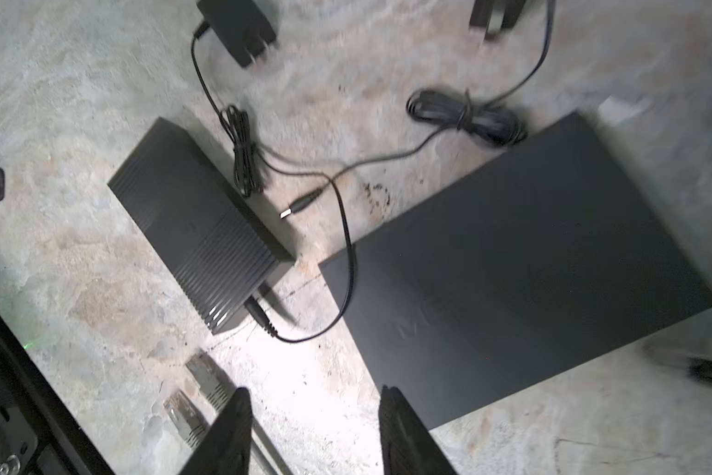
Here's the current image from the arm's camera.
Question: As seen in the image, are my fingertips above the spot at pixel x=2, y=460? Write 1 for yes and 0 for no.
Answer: 1.

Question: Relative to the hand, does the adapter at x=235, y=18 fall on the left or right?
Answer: left

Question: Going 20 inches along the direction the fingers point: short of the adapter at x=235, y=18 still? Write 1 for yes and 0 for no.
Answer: 0

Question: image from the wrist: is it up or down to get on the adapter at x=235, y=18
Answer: It's up.

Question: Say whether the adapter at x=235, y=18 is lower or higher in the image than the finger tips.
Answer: The adapter at x=235, y=18 is higher in the image.

